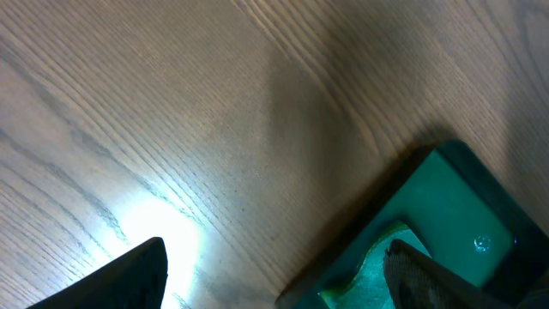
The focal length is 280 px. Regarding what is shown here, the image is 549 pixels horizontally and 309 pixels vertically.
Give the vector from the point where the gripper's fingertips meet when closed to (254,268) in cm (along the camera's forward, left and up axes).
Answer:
(19.3, 2.2, -8.3)

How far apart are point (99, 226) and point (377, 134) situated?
0.30 metres

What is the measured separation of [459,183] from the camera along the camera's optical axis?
31.5 cm

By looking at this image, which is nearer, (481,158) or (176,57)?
(176,57)

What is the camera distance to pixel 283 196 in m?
0.29

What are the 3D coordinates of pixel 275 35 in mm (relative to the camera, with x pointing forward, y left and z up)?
(285, 1, 123)

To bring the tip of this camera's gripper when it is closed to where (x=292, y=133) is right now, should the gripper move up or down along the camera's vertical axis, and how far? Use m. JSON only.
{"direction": "up", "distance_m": 0.056}

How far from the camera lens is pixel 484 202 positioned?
1.047ft

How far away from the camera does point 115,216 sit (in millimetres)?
267

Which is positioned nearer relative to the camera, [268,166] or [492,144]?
[268,166]

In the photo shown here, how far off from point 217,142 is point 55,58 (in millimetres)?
167

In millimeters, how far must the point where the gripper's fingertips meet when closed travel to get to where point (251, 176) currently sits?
192

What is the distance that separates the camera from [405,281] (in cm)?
8.2

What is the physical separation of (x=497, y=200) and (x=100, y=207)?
0.41 metres

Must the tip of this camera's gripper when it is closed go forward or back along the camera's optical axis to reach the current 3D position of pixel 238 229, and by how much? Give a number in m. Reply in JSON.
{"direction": "forward", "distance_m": 0.189}

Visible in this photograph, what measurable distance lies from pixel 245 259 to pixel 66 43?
0.27 metres

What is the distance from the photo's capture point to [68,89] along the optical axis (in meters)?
0.26

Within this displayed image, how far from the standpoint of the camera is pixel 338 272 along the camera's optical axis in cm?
28.9

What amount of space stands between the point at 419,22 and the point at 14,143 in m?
0.43

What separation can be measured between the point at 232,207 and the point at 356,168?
5.43 inches

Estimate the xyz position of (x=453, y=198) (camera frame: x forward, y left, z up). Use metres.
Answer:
(0.315, -0.202, -0.049)

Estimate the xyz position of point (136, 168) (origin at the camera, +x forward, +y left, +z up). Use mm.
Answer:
(269, 135, -13)

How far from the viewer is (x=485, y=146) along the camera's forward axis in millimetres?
323

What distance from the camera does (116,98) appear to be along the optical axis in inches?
10.41

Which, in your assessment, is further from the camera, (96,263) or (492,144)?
(492,144)
